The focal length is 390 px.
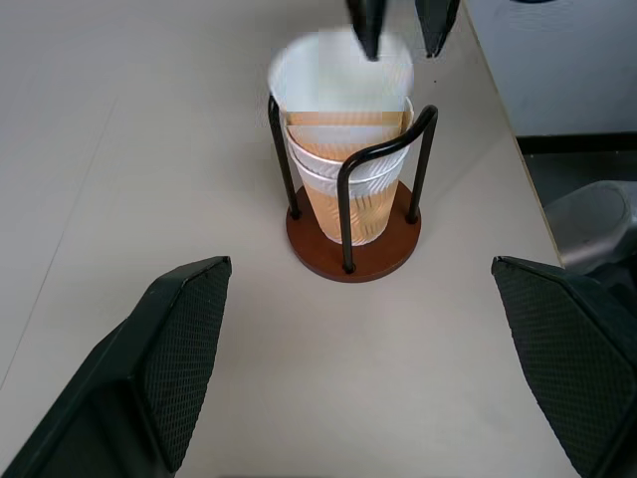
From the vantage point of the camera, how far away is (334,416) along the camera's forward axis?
244 mm

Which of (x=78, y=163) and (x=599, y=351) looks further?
(x=78, y=163)

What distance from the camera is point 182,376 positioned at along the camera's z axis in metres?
0.072

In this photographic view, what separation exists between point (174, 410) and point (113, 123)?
41.3 cm

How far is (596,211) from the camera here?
1.415ft

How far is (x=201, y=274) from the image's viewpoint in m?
0.084

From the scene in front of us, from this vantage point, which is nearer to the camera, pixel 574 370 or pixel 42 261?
pixel 574 370

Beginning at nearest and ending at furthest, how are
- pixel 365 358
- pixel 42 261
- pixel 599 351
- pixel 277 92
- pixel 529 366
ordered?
pixel 599 351
pixel 529 366
pixel 277 92
pixel 365 358
pixel 42 261

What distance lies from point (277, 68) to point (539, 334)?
0.177 metres

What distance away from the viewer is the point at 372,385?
253mm

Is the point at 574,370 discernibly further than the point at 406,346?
No

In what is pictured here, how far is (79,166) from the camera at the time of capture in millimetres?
378

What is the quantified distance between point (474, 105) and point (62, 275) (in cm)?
39.2

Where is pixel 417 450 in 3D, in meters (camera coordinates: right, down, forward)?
(0.059, 0.126, 0.233)

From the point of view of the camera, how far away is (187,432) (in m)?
0.074

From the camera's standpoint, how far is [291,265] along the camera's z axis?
11.93 inches

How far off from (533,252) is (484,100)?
0.163 metres

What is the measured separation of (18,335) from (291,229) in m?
0.224

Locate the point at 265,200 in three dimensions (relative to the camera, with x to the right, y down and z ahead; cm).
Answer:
(-4.6, -3.4, 33.6)

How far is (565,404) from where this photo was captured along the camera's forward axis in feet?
0.238

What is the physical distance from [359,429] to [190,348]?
0.197 metres

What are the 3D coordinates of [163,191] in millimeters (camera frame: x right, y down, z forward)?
(-140, -44, 351)

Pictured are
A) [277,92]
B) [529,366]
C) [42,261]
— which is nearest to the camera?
[529,366]
